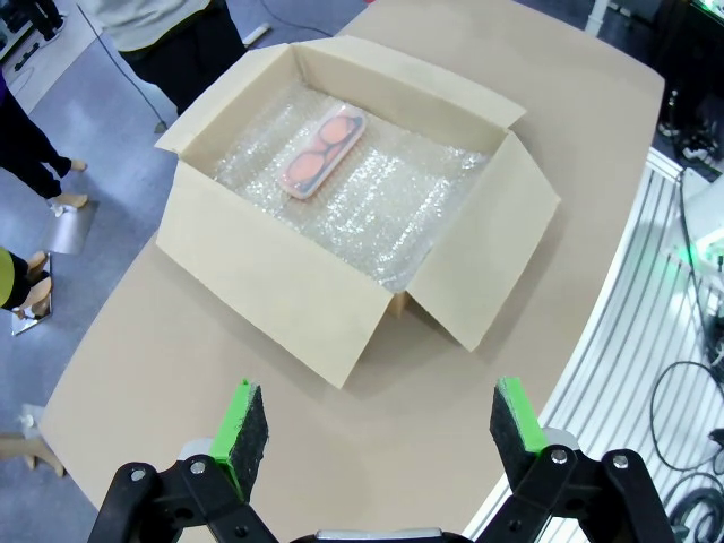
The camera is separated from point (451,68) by 636 mm.
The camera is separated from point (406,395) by 473 mm.
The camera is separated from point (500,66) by 630 mm.
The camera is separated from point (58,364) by 1496 mm.
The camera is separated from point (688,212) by 643 mm.
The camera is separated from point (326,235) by 536 mm.
